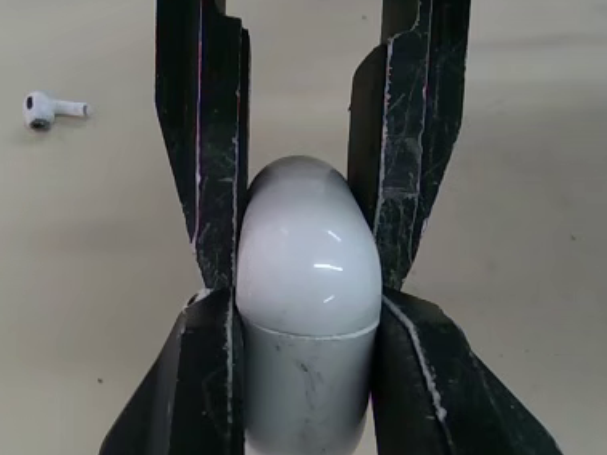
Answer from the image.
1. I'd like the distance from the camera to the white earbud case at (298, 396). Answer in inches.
approximately 3.1 in
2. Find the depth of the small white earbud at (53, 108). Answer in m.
approximately 0.277 m
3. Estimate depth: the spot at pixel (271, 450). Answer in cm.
approximately 8.4 cm
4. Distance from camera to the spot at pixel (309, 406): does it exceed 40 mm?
yes
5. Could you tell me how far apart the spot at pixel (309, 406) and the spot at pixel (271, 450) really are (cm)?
approximately 1.0 cm
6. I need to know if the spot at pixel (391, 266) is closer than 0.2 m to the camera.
yes
